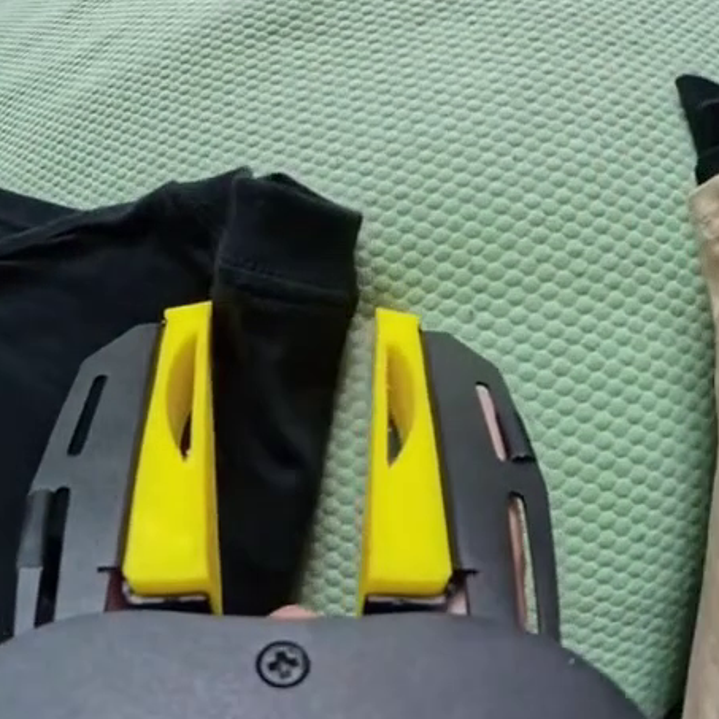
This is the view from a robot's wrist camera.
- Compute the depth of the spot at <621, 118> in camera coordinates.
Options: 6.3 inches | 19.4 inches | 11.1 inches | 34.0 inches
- 6.3 inches
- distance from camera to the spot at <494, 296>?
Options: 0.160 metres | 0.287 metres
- 0.160 metres
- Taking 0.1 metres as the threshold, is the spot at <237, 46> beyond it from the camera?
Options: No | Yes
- Yes
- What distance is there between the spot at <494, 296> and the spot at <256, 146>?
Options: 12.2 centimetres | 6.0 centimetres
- 12.2 centimetres
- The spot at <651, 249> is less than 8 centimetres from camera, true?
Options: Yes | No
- No
